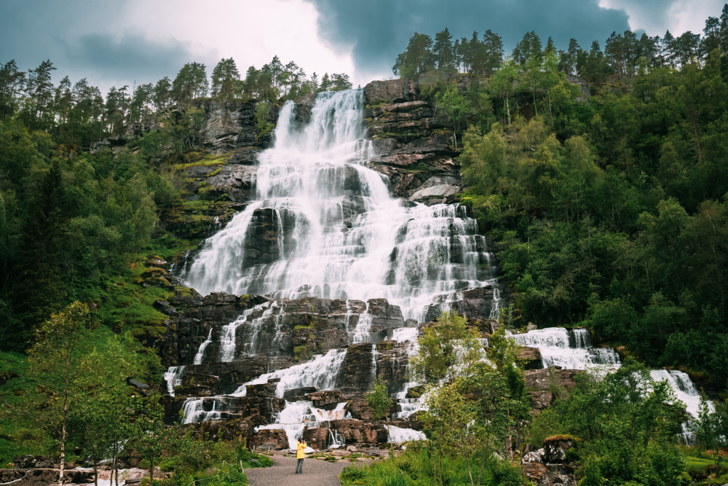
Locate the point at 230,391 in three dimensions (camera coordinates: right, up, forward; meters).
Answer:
(-10.60, -11.79, 36.75)

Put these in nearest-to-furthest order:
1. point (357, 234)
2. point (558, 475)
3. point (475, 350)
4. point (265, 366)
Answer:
point (558, 475), point (475, 350), point (265, 366), point (357, 234)

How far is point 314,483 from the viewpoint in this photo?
57.3 ft

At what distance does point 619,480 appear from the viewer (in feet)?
45.4

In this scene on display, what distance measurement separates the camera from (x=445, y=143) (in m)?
75.2

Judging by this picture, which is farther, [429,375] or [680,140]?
[680,140]

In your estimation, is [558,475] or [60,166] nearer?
[558,475]

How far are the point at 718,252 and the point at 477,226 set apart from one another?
25358mm

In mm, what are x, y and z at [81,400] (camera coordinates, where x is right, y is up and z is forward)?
(-10719, -5975, 17594)

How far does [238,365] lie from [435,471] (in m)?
25.3

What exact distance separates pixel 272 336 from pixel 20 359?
1861 cm

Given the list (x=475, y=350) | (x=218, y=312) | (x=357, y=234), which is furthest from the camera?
(x=357, y=234)

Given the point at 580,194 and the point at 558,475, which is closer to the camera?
the point at 558,475

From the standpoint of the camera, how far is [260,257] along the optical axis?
60094mm

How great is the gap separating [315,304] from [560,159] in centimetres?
3096

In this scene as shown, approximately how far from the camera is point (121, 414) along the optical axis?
16734mm

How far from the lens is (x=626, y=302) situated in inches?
1403

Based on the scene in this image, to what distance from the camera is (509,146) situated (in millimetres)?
58688

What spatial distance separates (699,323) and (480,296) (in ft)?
55.8

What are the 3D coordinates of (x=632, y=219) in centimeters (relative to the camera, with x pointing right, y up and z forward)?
(2609, 227, 4503)

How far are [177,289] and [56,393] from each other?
24737mm

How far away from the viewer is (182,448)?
18.2 meters

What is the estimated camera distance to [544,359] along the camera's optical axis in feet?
106
